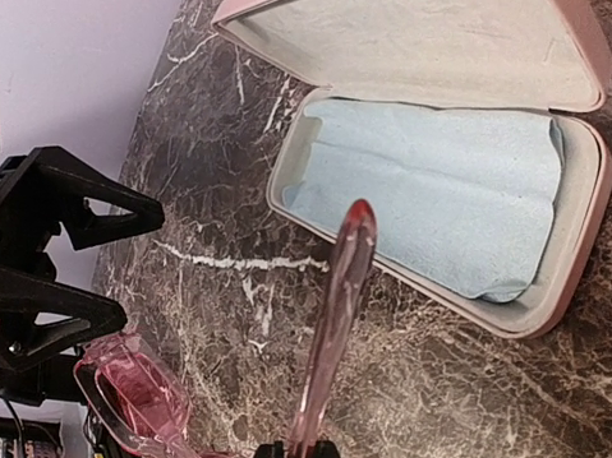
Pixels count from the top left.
Seen from the camera, the point at <491, 245> lies at a depth of 13.7 centimeters.
The point at <585, 208> and the point at <491, 245> are 3.7 centimeters apart.
Taking depth into account, the point at <127, 259> and the point at <32, 391> are 20.1 centimeters apart.
Comparing how far the point at <281, 232> and the point at <316, 318> are from the camera, the farther is the point at <281, 232>.
The range from the camera to the point at <159, 251> is 39.9 centimeters.
The point at <316, 318> lies at a distance from the point at <159, 251> of about 24.3 centimeters.
Along the camera's viewing axis, the point at <32, 391> is 42.3 centimeters out.
